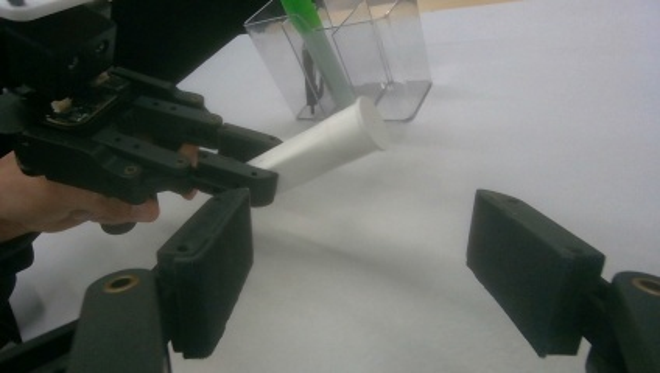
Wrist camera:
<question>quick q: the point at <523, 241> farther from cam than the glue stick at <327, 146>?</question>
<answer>no</answer>
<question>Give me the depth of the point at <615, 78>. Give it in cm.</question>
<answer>22.5</answer>
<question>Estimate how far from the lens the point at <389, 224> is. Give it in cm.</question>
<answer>21.3</answer>
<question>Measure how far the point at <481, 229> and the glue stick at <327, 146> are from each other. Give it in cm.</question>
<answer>8.2</answer>
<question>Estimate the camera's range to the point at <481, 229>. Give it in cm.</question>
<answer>9.1</answer>
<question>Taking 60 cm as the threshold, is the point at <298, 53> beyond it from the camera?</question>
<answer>no</answer>
